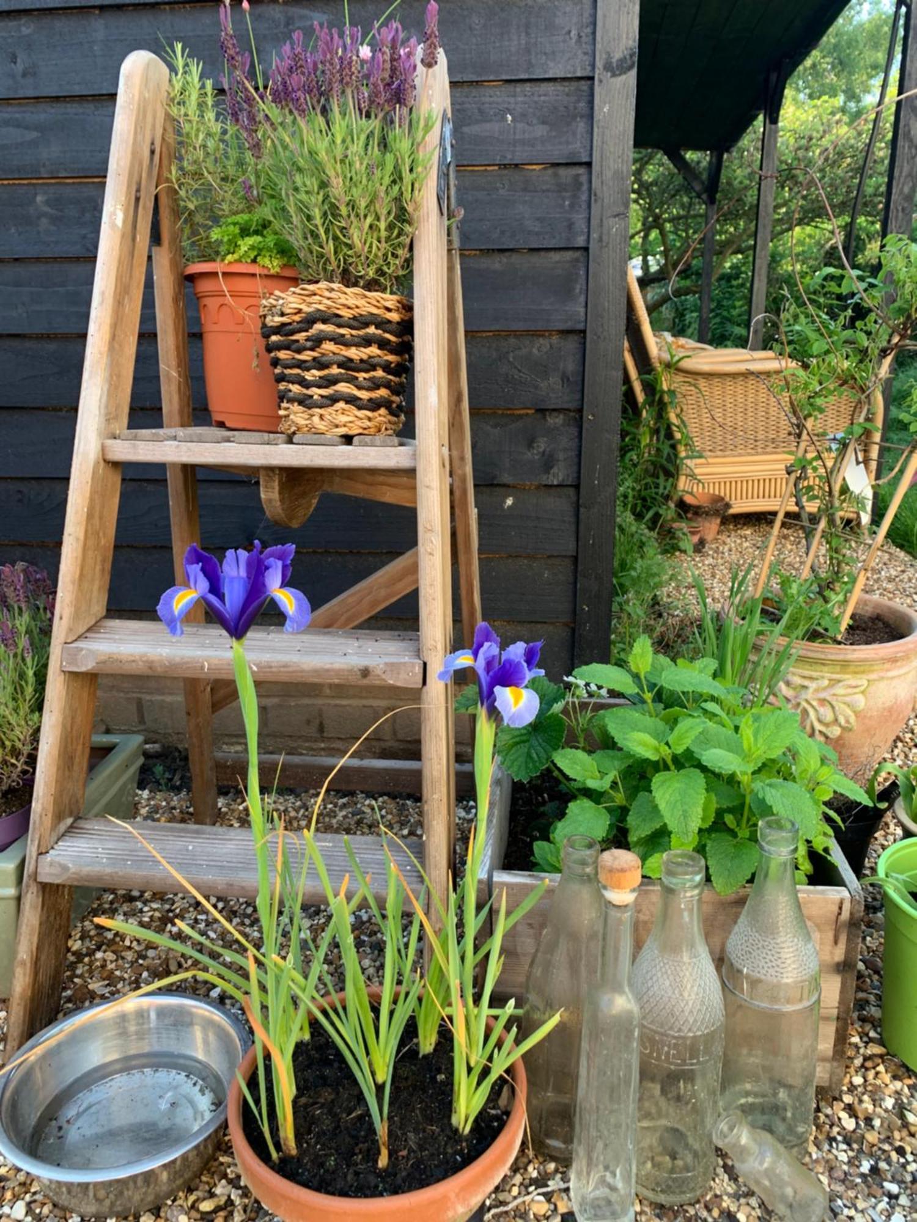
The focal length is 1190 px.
pixel <381, 350> z-depth (inches): 45.8
deeper object, the wooden crate at pixel <716, 919> vs pixel <522, 577>: pixel <522, 577>
farther of the woven basket planter at pixel <338, 358> and the bamboo cane at pixel <779, 519>: bamboo cane
farther item, the clear glass bottle at pixel <677, 1040> vs the terracotta plant pot at pixel <237, 341>: terracotta plant pot
